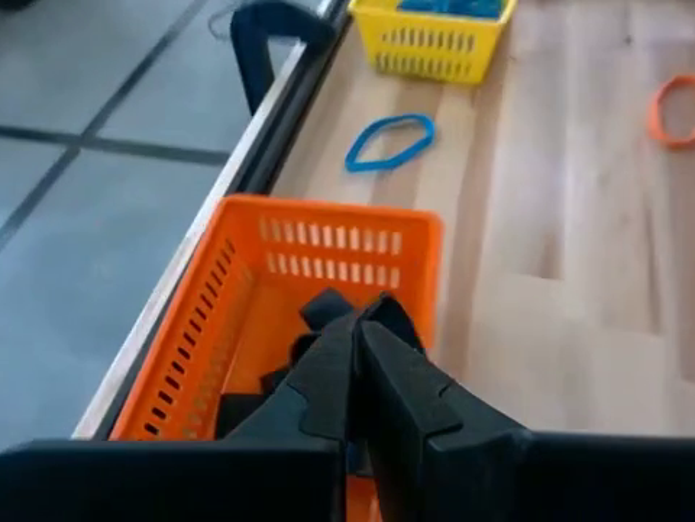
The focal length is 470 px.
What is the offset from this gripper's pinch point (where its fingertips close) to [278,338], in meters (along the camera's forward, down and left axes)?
(0.144, 0.022, 0.040)

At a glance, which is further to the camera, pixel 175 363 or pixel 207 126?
pixel 207 126

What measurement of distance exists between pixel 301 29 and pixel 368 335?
0.36 metres

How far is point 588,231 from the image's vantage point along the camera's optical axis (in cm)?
28.2

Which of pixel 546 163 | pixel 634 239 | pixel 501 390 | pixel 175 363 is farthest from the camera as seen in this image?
pixel 546 163

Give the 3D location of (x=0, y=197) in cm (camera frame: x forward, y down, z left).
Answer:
(167.5, -24.0, 131.7)

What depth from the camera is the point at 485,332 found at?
0.25 metres

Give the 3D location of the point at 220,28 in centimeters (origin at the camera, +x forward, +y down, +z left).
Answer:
(223.7, -112.9, 61.7)

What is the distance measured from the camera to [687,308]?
9.79 inches

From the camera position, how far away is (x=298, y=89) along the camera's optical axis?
0.37 metres

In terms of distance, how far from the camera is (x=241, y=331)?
25.5cm

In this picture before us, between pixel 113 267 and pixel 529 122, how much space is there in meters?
1.39

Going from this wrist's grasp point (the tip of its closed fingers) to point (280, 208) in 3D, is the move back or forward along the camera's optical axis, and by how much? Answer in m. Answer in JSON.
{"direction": "forward", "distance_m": 0.127}

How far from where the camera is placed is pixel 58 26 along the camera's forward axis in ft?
8.06

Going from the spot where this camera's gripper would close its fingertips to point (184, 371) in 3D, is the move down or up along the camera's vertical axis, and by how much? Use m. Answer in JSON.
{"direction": "down", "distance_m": 0.031}

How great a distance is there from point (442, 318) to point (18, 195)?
193.7 cm

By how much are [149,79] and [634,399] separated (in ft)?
7.43

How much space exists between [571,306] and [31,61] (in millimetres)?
2851

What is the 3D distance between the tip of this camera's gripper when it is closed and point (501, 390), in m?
0.15

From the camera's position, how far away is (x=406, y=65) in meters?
0.37

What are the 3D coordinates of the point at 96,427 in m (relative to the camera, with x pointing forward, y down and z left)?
(0.216, 0.080, 0.122)

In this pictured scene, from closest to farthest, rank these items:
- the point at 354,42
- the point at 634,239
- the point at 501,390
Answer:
1. the point at 501,390
2. the point at 634,239
3. the point at 354,42

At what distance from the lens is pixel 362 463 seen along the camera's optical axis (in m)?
0.19

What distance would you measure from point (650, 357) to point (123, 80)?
2.34 metres

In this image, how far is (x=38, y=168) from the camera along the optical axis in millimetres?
1754

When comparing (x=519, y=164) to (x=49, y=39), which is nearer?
(x=519, y=164)

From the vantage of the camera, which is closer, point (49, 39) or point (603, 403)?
point (603, 403)
